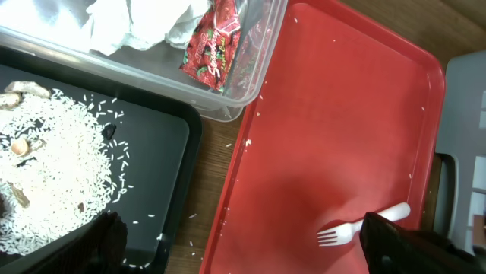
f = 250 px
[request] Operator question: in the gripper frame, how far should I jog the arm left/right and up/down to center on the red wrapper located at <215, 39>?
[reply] left: 0.032 m, then up: 0.050 m
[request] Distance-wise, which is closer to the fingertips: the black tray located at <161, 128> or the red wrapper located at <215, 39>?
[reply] the black tray
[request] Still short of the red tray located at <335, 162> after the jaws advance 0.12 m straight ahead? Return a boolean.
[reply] true
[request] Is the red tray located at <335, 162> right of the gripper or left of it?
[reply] right
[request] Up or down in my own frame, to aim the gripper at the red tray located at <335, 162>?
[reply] down
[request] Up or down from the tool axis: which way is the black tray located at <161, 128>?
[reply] down
